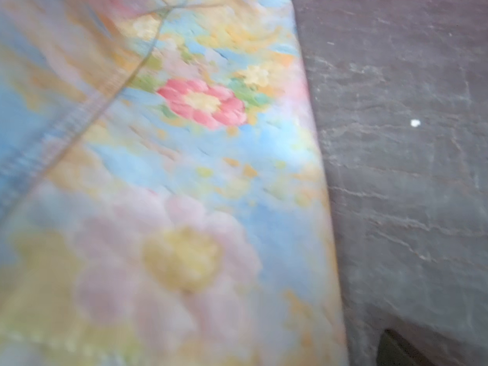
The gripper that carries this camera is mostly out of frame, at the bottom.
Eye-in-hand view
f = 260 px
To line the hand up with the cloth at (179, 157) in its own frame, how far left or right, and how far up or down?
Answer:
Left: 34 mm; up: 47 mm
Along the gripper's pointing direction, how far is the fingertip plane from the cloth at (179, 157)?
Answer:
~63 mm
